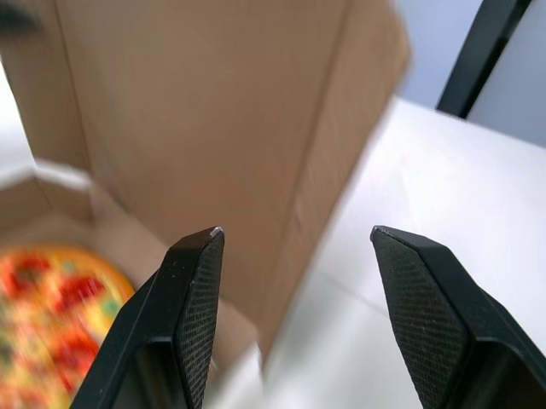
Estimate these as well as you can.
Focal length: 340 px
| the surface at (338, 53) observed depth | 3.8 in |
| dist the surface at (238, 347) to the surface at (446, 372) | 7.2 in |
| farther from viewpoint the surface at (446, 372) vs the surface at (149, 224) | the surface at (149, 224) |
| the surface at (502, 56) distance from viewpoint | 26.1 in |
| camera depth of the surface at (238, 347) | 8.9 in |
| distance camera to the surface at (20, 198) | 10.7 in |
